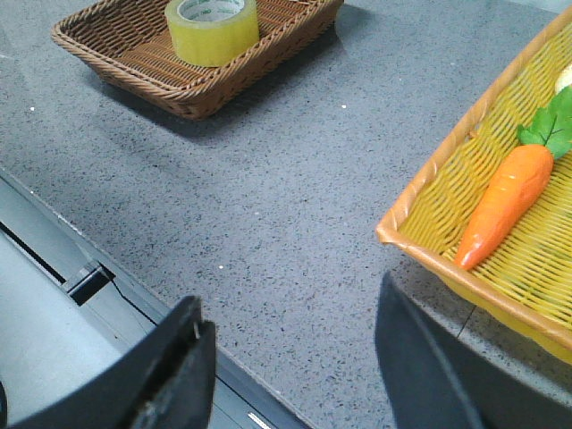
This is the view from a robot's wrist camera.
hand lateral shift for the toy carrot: 18.5 centimeters right
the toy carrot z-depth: 35.4 centimeters
